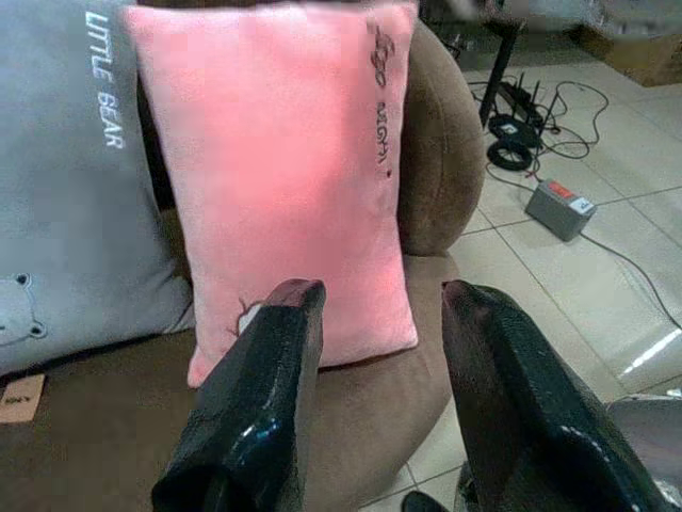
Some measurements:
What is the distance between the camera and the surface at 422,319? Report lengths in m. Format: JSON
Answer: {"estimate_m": 0.598}
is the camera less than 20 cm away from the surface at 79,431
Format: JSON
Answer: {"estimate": false}
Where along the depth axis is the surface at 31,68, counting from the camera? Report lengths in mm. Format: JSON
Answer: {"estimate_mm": 425}
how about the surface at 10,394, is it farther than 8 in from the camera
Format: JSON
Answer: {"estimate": true}
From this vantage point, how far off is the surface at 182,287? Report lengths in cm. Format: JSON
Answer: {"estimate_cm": 52.3}
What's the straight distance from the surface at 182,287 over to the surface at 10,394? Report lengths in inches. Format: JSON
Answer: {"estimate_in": 8.2}
